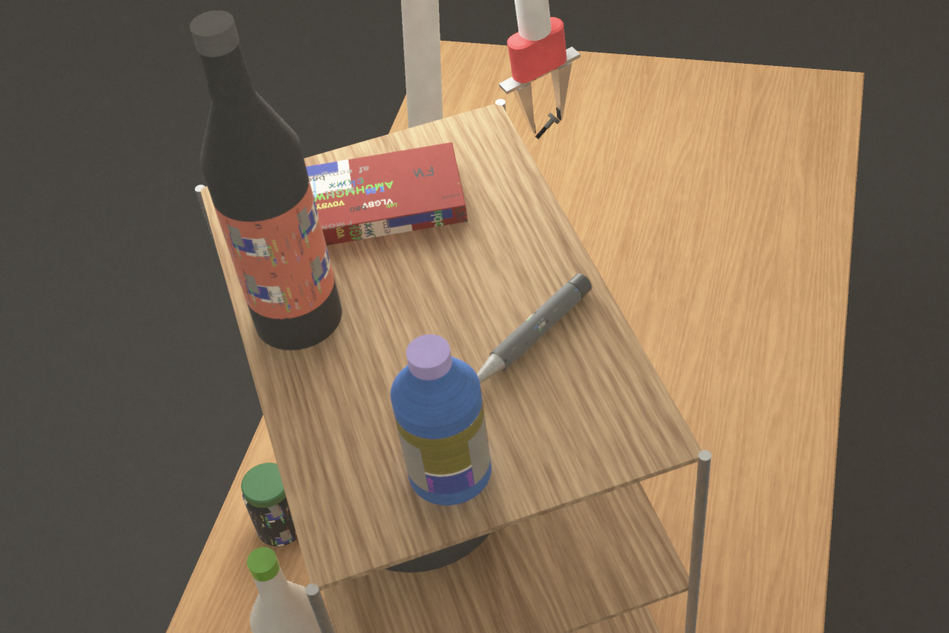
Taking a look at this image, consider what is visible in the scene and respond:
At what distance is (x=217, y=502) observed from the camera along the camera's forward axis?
262.1cm

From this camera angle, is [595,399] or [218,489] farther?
[218,489]

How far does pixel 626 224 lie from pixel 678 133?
0.236 meters

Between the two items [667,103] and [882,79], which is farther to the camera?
[882,79]

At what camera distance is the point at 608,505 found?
1137mm

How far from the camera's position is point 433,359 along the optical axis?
2.725 ft

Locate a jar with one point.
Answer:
(268, 505)

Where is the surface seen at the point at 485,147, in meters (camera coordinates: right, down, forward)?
(0.011, -0.163, 1.189)

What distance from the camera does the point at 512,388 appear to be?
0.989 meters

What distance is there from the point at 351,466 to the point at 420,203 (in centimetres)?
27.5

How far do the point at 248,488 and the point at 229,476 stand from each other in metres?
1.155

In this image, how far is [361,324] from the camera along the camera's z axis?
1.050 m

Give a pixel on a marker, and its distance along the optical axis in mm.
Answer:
[535, 326], 1007 mm

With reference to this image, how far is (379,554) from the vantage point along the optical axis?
0.897 m

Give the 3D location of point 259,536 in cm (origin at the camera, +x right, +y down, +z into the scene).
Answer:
(-28.0, 28.6, 160.1)

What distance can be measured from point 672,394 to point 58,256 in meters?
2.005

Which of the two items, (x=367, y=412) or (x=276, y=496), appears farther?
(x=276, y=496)

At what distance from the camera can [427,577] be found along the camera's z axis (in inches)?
43.44

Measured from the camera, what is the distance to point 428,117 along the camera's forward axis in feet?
4.633
